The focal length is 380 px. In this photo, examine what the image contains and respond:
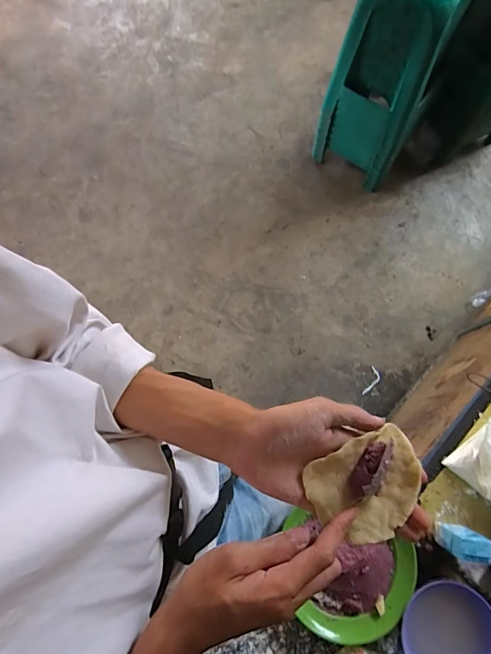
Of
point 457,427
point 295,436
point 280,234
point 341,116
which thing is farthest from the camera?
point 280,234

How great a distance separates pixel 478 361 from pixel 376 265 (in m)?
0.688

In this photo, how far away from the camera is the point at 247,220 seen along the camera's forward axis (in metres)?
1.596

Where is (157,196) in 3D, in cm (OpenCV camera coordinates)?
(-38.5, -57.9, 166.8)

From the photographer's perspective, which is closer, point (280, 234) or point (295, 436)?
point (295, 436)

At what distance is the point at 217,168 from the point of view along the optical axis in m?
1.710

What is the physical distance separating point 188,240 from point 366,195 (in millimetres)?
795

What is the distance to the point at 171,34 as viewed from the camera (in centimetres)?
196.3

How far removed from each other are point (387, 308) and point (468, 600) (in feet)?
3.542

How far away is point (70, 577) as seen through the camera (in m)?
0.272

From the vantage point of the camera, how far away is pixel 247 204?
167.4 cm

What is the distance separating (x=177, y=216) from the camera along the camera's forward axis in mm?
1659

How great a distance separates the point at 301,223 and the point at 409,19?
78.9 cm

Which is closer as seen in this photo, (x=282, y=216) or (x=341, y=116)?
(x=341, y=116)

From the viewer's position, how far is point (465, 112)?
140.0cm

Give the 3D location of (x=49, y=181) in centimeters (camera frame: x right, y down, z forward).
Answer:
(-85.3, -64.0, 168.1)

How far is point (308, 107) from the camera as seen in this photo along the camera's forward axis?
1707mm

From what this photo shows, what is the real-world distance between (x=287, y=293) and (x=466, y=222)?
853 mm

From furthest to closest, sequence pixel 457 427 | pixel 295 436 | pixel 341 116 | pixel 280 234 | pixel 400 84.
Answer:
pixel 280 234
pixel 341 116
pixel 400 84
pixel 457 427
pixel 295 436

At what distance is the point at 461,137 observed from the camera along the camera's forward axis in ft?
4.906

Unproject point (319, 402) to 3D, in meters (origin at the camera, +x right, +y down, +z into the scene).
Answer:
(0.063, 0.063, 0.324)

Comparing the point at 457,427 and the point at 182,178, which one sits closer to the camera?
the point at 457,427

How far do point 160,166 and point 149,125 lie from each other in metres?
0.252
